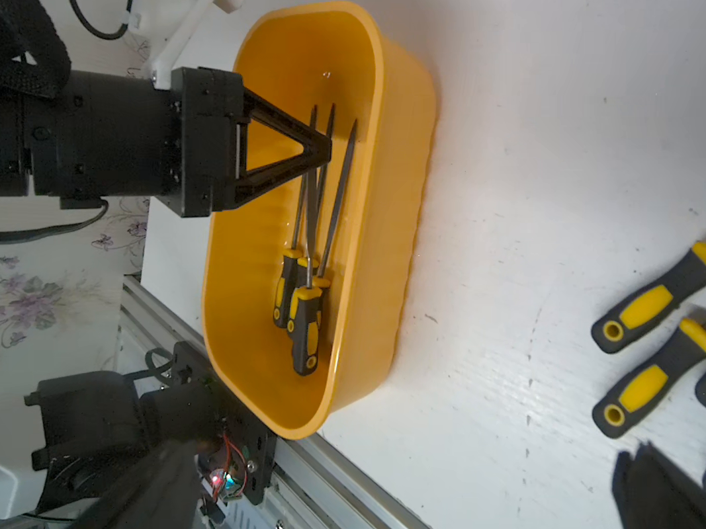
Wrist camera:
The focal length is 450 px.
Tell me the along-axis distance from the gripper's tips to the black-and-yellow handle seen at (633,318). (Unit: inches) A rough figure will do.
4 inches or so.

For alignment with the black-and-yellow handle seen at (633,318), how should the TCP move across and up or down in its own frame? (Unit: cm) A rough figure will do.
Go 10 centimetres to the right and 4 centimetres down.

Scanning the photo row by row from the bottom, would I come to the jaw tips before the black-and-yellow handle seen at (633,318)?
Yes.

